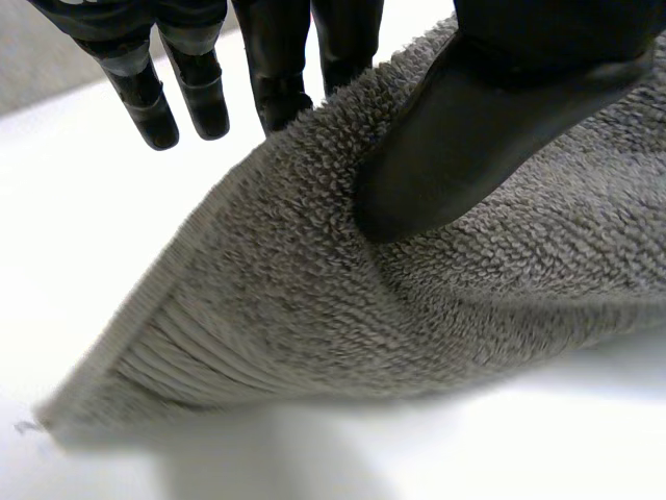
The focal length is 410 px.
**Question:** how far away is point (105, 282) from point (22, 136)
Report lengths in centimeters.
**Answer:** 30.1

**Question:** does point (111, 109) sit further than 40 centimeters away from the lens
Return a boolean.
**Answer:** true

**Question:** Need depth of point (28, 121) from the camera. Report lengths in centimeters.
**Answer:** 50.5

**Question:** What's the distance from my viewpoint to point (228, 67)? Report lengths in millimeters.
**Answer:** 569

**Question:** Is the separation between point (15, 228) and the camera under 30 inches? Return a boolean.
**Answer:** true

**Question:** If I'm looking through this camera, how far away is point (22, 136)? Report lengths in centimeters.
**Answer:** 47.7

